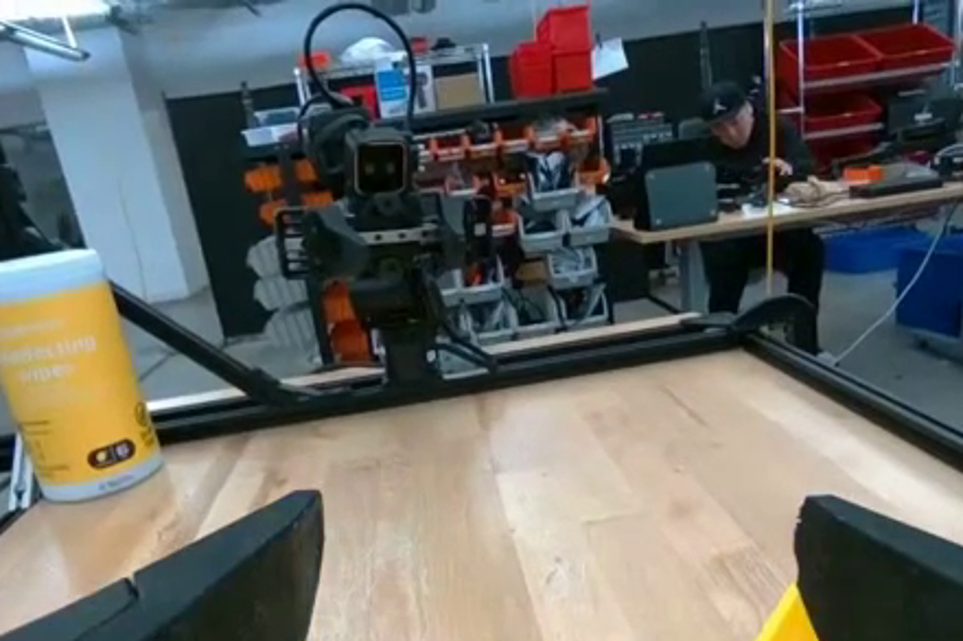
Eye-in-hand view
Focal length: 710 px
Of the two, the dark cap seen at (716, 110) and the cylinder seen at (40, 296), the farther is the dark cap.
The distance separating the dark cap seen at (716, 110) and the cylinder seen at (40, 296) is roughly 230.5 centimetres.
